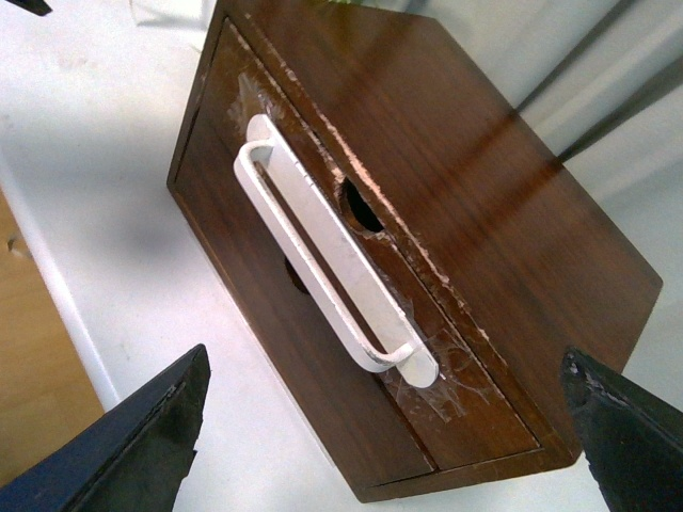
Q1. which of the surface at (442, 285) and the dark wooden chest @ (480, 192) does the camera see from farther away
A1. dark wooden chest @ (480, 192)

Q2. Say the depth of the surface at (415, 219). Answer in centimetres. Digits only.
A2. 24.5

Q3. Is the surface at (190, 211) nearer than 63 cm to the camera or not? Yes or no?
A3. yes

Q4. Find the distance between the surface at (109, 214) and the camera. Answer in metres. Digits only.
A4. 0.393

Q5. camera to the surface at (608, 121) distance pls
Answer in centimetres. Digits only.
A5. 42.7

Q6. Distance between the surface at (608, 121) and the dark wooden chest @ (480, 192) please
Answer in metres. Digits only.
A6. 0.231

